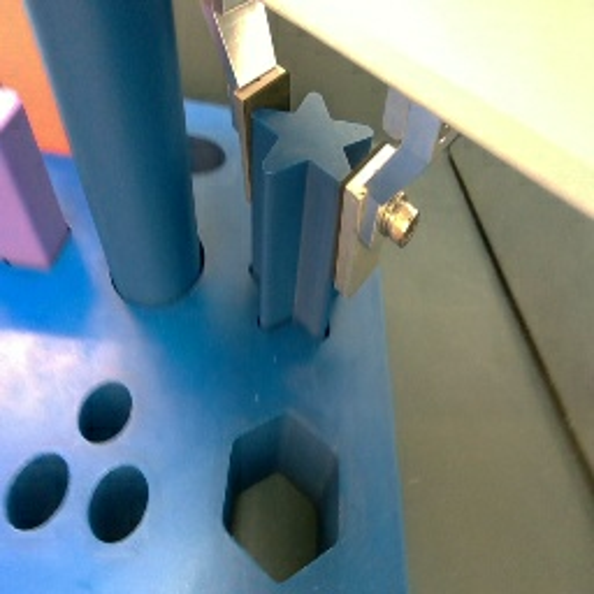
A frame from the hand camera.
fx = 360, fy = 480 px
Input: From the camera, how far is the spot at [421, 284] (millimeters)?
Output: Maybe 250 millimeters.
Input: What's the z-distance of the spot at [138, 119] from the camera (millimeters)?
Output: The spot at [138, 119] sits about 109 millimeters away.
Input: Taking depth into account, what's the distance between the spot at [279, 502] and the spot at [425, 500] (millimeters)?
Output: Close to 73 millimeters.
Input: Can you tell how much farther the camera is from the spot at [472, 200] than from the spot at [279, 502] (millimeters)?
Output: 128 millimeters.
